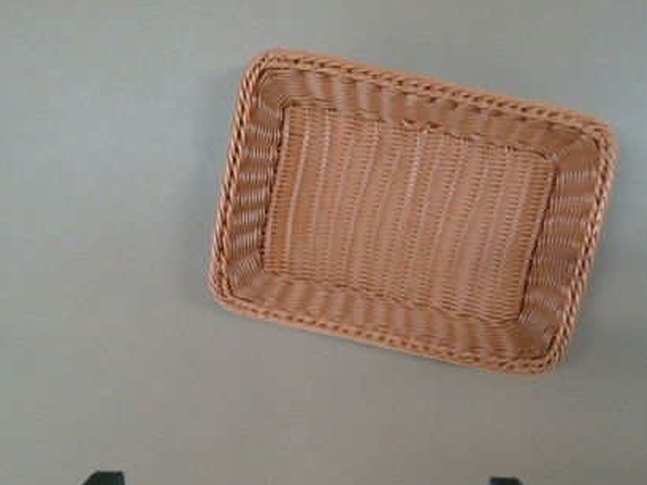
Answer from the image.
I'd like the distance from the camera to the point at <187, 282>. Use millimetres. Roughly is fine. Leave out the unit.
646
If I'm looking through this camera, how far away is the point at <160, 238> (millimetres)? Roughly is fine. Leave out the unit.
644
Need depth of the point at <643, 297> from the camera. Use millimetres. Roughly is fine. Leave out the unit.
611
Estimate, in the real 3D scene, the distance from the point at <438, 238> to the point at <335, 484>. Use millimetres. Roughly is fine. Leave out the unit.
289
